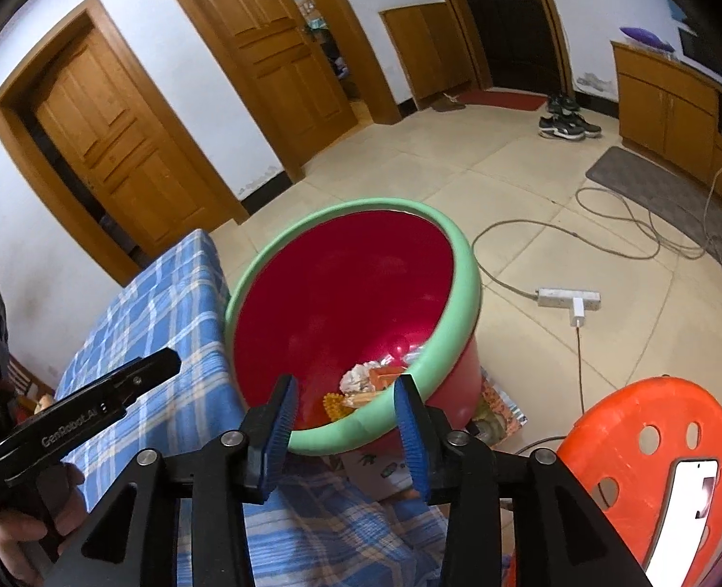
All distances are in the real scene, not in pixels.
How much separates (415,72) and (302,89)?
85.9 centimetres

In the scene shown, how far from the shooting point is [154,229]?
176.5cm

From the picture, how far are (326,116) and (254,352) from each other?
7.481 feet

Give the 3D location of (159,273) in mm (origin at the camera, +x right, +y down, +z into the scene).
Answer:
(-311, -35, 384)

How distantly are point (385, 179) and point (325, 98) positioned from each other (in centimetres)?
118.3

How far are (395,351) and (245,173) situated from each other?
163.4 centimetres

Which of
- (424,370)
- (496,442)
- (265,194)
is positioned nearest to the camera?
(424,370)

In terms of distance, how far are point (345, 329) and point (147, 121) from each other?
6.325 ft

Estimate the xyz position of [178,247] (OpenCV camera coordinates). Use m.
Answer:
(-0.295, -0.077, 0.414)

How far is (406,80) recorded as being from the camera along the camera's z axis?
181.2cm

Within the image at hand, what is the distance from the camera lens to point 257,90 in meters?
1.457

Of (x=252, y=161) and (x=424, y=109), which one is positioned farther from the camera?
(x=424, y=109)

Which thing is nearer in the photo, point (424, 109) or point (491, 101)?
point (491, 101)

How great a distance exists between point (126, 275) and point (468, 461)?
7.010 ft

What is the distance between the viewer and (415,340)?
440mm

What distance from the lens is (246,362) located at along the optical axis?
0.277 meters

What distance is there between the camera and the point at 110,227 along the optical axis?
172.0cm

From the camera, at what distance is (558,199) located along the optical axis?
0.903 m

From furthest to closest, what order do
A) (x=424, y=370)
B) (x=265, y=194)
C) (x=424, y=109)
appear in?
(x=424, y=109) > (x=265, y=194) > (x=424, y=370)

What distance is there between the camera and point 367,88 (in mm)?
1894

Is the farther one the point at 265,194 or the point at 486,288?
the point at 265,194

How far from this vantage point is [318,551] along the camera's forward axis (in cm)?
11.5

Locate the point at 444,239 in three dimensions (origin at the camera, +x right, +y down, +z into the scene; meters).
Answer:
(0.067, -0.044, 0.229)
